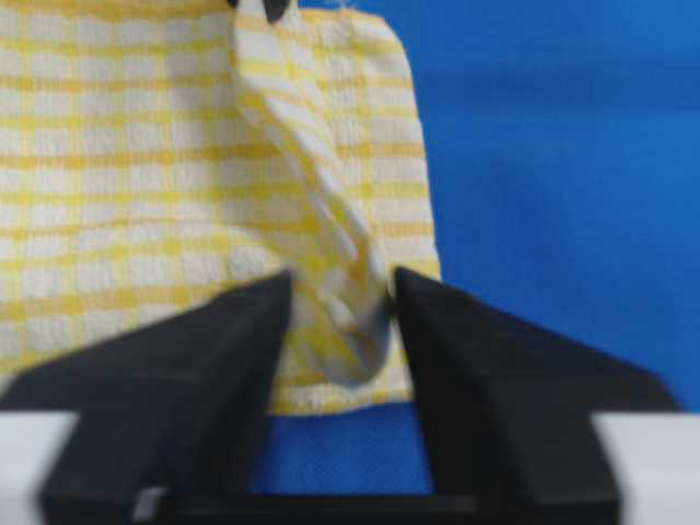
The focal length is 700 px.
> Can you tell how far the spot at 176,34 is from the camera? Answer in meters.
0.230 meters
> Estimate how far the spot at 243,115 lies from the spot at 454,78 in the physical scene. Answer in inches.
3.2 inches
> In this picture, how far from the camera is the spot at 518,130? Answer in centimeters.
24.7 centimeters
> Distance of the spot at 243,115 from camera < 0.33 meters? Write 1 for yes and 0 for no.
1
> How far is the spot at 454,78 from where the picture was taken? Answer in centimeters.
25.2 centimeters
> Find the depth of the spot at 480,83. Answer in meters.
0.252 meters
